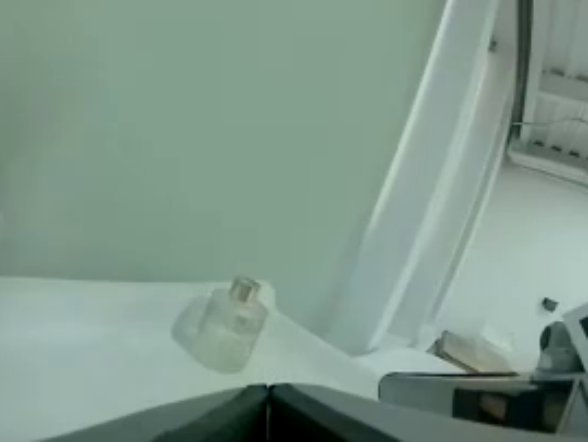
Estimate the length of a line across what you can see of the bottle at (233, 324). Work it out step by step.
Actual size ≈ 6.5 cm
Opposite edges: (204, 313), (259, 335)
Size in pixels = sqrt((259 - 204)^2 + (335 - 313)^2) = 59 px
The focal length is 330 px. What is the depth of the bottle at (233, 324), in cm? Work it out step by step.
Distance = focal length * actual size / size in pixels = 330 * 6.5 / 59 = 36.4 cm
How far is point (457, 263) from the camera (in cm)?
260.9
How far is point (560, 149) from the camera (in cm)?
297.9
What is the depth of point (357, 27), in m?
0.723
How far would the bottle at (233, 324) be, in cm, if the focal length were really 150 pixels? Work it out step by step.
Distance = focal length * actual size / size in pixels = 150 * 6.5 / 59 = 16.5 cm
